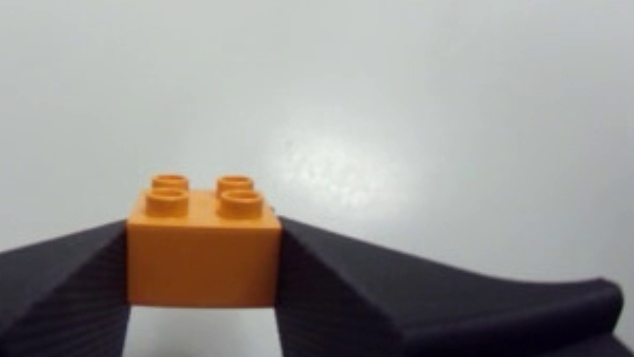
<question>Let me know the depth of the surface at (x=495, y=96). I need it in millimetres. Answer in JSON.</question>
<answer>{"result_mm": 239}</answer>
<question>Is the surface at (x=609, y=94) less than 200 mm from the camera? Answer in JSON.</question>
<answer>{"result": false}</answer>
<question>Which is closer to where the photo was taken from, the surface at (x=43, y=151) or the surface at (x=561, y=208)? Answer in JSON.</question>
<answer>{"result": "surface at (x=43, y=151)"}</answer>
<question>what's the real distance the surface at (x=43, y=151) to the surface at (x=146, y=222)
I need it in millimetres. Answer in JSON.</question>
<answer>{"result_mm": 107}</answer>
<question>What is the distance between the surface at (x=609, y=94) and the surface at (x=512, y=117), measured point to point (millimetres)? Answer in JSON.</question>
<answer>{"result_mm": 97}</answer>
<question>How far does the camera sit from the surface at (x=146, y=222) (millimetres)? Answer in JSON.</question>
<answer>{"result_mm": 94}</answer>
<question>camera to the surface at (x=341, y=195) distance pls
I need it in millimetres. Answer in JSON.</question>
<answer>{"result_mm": 188}</answer>
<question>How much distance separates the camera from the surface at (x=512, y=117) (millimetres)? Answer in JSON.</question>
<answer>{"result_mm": 233}</answer>
